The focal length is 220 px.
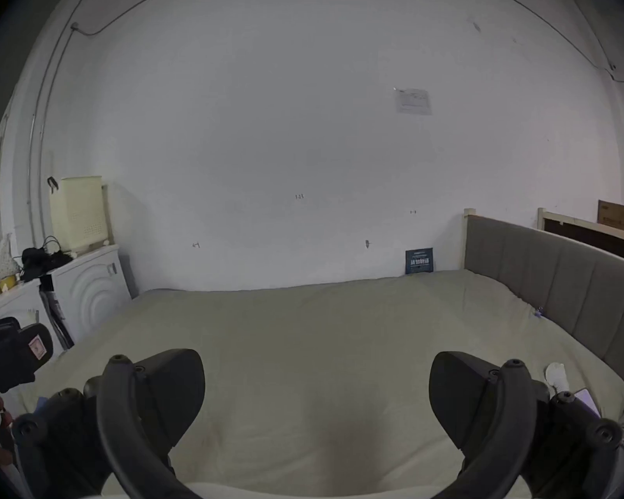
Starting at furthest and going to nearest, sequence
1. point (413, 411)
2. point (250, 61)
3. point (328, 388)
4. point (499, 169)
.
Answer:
point (499, 169), point (250, 61), point (328, 388), point (413, 411)

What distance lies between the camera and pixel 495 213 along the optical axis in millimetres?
1095

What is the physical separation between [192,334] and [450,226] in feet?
4.647

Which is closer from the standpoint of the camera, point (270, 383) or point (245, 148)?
point (270, 383)

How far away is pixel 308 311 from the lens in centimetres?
88.0

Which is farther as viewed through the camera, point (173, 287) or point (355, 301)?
point (173, 287)

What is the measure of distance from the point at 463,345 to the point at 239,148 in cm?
128.6

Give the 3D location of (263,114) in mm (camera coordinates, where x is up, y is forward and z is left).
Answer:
(705, 1005, 261)

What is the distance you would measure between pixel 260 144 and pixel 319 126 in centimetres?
31.7

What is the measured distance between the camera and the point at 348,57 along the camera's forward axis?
35.67 inches

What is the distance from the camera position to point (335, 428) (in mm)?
367

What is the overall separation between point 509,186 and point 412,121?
0.821 m

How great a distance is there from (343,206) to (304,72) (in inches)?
30.43

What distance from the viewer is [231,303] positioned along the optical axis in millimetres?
1015

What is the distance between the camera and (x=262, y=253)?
1187mm

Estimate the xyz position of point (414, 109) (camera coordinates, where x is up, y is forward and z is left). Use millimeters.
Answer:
(777, 975, -560)

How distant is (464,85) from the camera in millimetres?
901

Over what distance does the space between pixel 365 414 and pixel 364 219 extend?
92.4 cm

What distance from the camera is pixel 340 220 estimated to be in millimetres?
1139

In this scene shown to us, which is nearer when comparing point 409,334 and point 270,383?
point 270,383

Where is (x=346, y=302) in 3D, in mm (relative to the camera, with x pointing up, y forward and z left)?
(-228, 928, -149)

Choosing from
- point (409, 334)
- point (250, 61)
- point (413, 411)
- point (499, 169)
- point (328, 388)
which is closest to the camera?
point (413, 411)

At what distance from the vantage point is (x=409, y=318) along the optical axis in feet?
2.411
